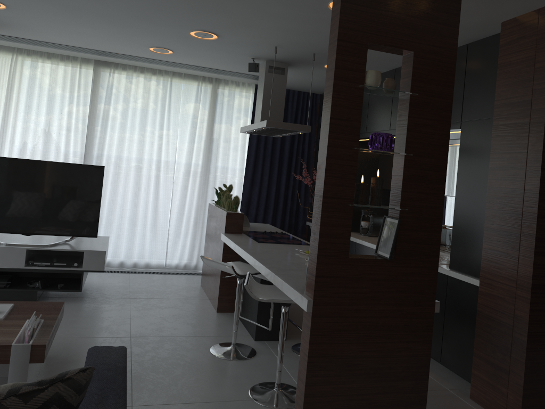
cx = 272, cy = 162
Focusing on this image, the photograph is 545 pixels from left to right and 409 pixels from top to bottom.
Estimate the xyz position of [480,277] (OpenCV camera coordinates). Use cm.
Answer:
(140, 78, 317)

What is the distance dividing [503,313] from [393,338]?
36.4 inches

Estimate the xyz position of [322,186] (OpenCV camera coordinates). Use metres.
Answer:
(0.25, 0.12, 2.39)

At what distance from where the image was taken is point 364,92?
2.57 m

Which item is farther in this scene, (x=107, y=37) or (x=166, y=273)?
(x=166, y=273)

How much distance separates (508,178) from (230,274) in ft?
8.64

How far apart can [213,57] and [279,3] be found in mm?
1881

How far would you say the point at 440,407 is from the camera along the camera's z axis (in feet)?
9.79

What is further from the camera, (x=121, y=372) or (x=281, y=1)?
(x=281, y=1)

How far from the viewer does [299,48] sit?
437 centimetres

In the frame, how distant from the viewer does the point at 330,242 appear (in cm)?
239

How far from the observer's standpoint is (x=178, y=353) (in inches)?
135

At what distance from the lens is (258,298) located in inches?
109

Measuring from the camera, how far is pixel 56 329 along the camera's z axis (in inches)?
117

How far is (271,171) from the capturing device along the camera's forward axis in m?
6.47

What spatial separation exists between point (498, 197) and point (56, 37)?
436 centimetres

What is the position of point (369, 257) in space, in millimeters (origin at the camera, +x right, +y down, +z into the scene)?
(515, 504, 2494)

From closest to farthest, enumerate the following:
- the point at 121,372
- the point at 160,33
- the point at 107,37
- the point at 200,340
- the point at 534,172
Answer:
the point at 121,372
the point at 534,172
the point at 200,340
the point at 160,33
the point at 107,37

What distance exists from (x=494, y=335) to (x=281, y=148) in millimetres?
3977

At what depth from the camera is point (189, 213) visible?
6150mm

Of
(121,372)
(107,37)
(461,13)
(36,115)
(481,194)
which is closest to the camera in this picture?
(121,372)

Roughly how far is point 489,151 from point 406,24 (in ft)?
4.54

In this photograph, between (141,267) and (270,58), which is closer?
(270,58)
